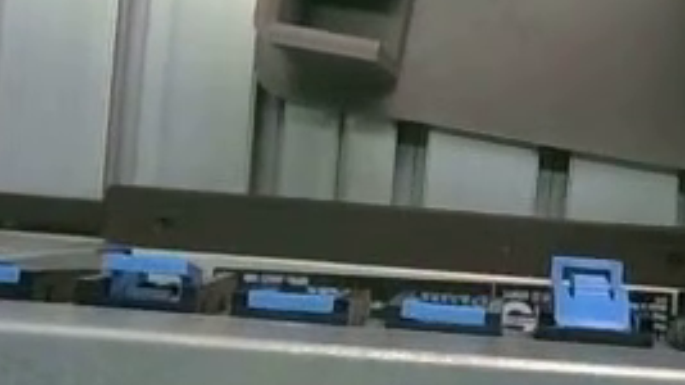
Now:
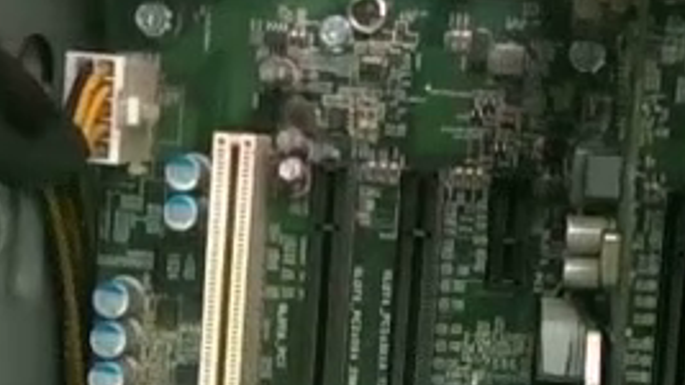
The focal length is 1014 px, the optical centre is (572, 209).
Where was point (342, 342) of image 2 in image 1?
out of view
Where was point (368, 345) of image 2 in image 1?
out of view
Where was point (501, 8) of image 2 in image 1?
hidden
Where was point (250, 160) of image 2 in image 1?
out of view
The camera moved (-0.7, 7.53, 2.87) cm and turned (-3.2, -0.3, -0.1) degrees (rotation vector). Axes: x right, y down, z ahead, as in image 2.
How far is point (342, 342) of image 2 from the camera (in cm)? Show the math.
In image 1: out of view, so can't triangulate
Depth by eye ≈ 23.5 cm
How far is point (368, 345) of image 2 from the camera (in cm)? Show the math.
In image 1: out of view, so can't triangulate
Depth by eye ≈ 23.6 cm
